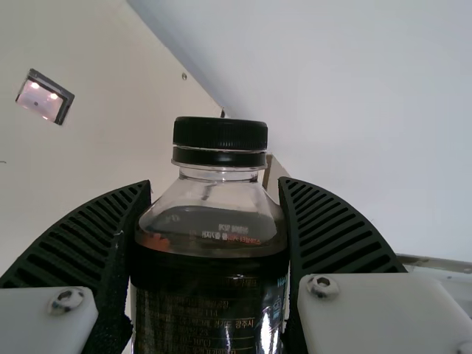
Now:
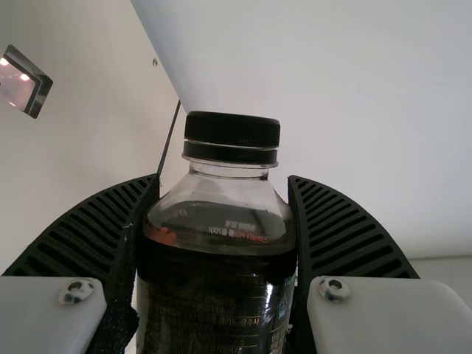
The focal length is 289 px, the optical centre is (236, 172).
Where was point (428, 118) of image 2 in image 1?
out of view
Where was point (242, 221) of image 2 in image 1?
moved
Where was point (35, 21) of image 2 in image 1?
[58, 52]
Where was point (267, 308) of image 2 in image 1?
moved
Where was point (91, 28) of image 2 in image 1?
[112, 53]
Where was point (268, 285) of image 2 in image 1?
moved
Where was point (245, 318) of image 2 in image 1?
moved
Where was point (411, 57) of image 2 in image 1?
out of view
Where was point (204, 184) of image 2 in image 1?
moved
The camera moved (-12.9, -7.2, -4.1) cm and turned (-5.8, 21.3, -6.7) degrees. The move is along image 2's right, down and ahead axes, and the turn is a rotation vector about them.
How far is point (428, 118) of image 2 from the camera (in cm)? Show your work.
Same point in image 1: out of view, so can't triangulate
Estimated depth ~ 60.0 cm
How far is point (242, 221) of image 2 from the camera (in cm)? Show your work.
Same point in image 1: it moved, so can't triangulate
Estimated depth ~ 9.5 cm
